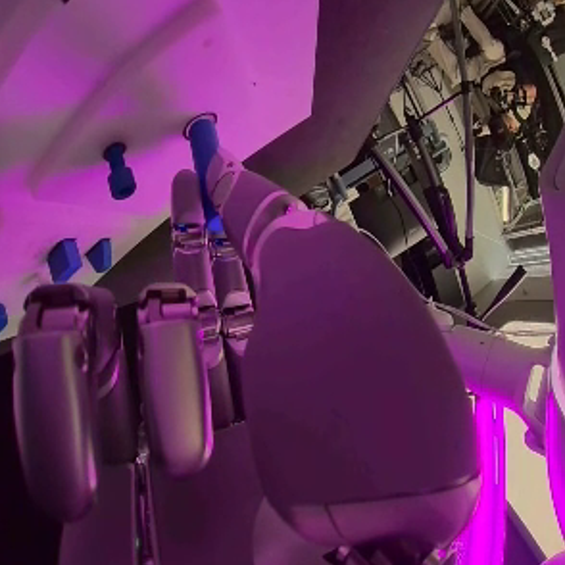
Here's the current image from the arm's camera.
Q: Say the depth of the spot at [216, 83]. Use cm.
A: around 12 cm
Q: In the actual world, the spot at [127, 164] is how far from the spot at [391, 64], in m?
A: around 0.26 m
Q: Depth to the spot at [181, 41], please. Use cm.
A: around 8 cm
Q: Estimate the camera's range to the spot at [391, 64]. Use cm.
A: around 22 cm
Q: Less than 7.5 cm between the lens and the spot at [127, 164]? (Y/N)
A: N
